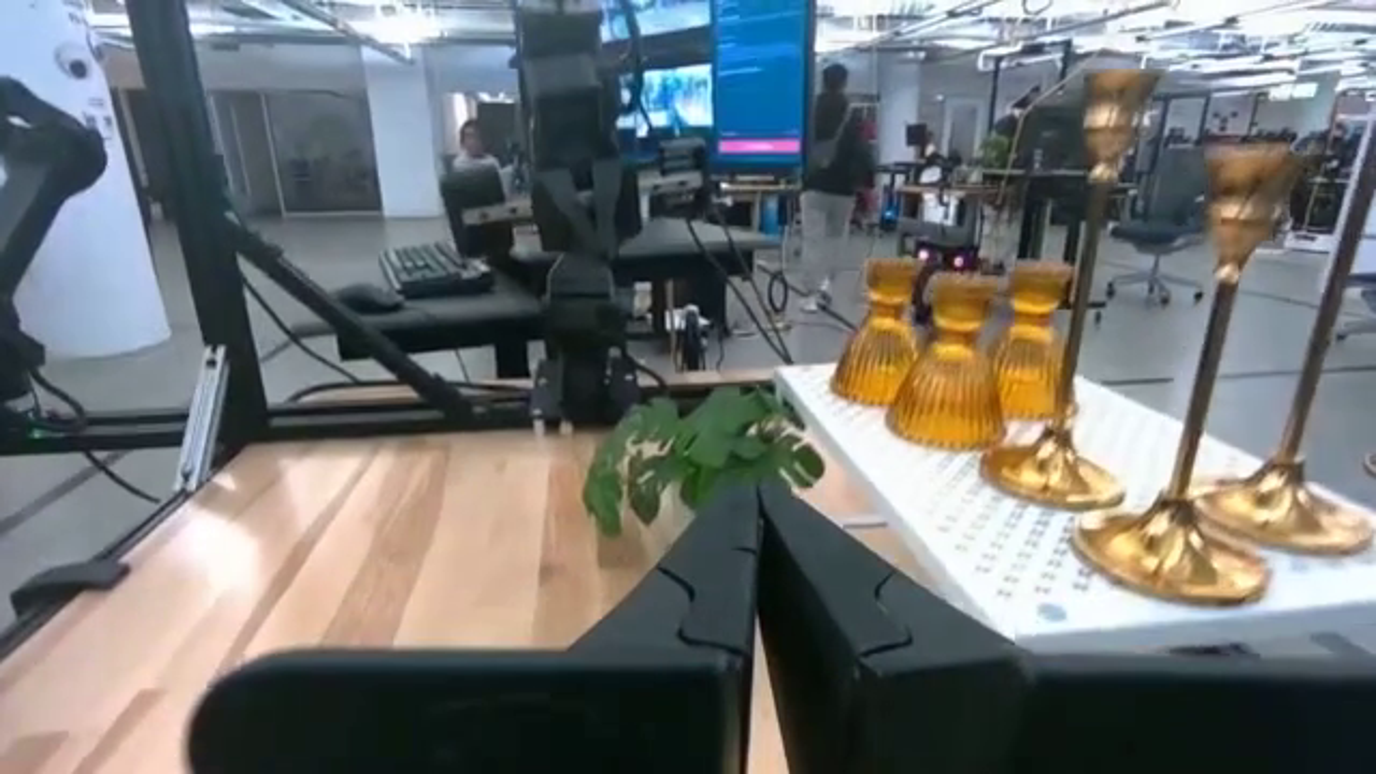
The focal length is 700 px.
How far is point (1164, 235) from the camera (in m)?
5.153
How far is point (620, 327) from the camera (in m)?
0.758
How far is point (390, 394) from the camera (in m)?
0.870
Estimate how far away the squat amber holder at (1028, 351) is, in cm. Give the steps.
Real span ≈ 9.6 cm
Edge pixels: (1020, 417), (1037, 263)
Apparent span = √((1037 - 1020)² + (417 - 263)²) = 155 px
Distance = focal length × real span / apparent span = 700 × 9.6 / 155 = 43.4 cm
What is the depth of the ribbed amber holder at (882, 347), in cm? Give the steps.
Real span ≈ 9.7 cm
Edge pixels: (864, 402), (908, 260)
Apparent span = √((908 - 864)² + (402 - 260)²) = 149 px
Distance = focal length × real span / apparent span = 700 × 9.7 / 149 = 45.6 cm
